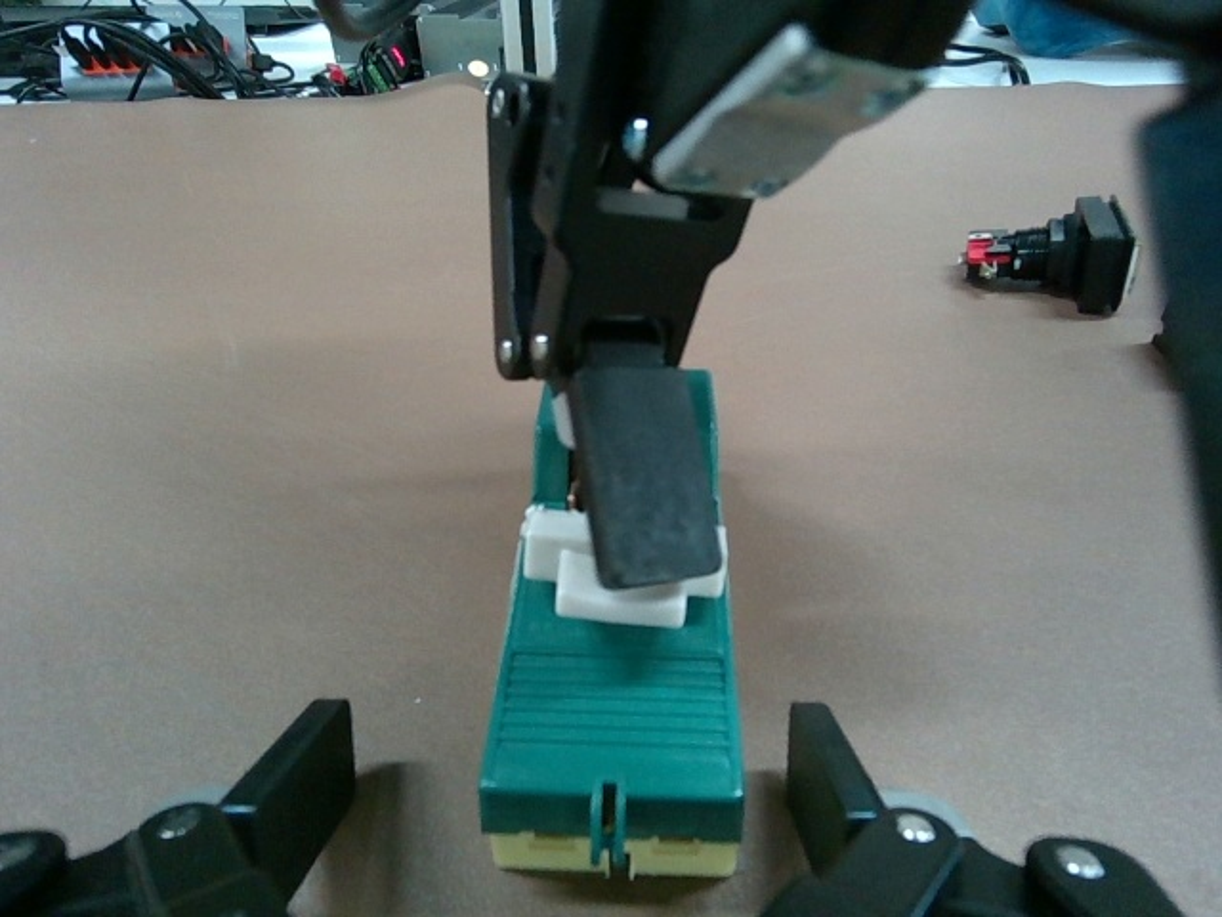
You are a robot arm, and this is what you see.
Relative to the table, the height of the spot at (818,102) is 0.120 m.
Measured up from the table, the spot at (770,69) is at 0.124 m.
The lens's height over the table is 0.142 m.
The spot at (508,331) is 0.069 m above the table.
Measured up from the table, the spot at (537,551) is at 0.038 m.
